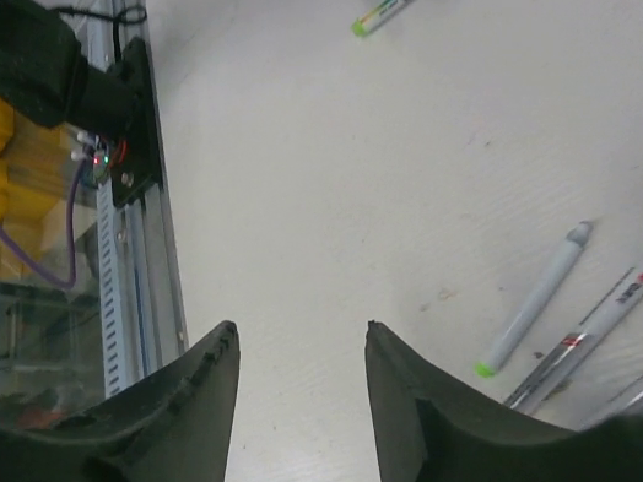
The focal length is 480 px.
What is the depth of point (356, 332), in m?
0.28
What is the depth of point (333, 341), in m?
0.28
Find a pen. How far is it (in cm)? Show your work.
Location: (571, 247)
Edge pixels: (483, 375), (589, 222)
Apparent size = √((589 − 483)² + (375 − 222)²) = 186 px
Actual size ≈ 8.3 cm
Depth = focal length × actual size / apparent size = 480 × 8.3 / 186 = 21.4 cm
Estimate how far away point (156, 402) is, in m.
0.08
